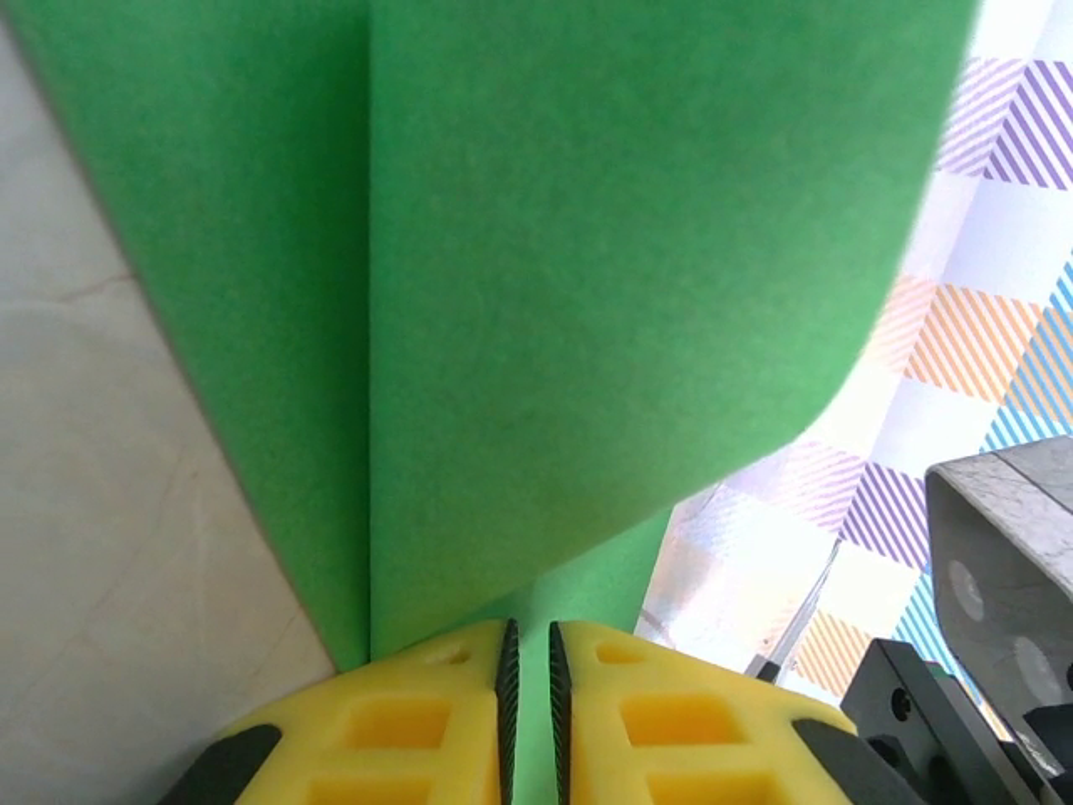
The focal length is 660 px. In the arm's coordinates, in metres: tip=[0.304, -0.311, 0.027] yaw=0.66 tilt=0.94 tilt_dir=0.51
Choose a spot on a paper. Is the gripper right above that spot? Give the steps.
Paper: at (621, 250)
Where the gripper would land: (520, 646)
Offset right in the image ≈ -0.002 m
Offset up in the image ≈ 0.062 m
Image right, in the arm's axes = (cos(yaw), sin(yaw)) = (cos(0.66), sin(0.66)) = (0.790, 0.613)
Image up, in the arm's axes = (-sin(yaw), cos(yaw)) = (-0.613, 0.790)
Move = offset right * image right + offset up * image up = -0.002 * (0.790, 0.613) + 0.062 * (-0.613, 0.790) = (-0.040, 0.048) m
Target = tip + move = (0.304, -0.311) + (-0.040, 0.048) = (0.264, -0.263) m
Length of the move = sqrt((-0.040)^2 + 0.048^2) = 0.062 m
Lined up (within 0.02 m)? 0.062 >= 0.02, so no
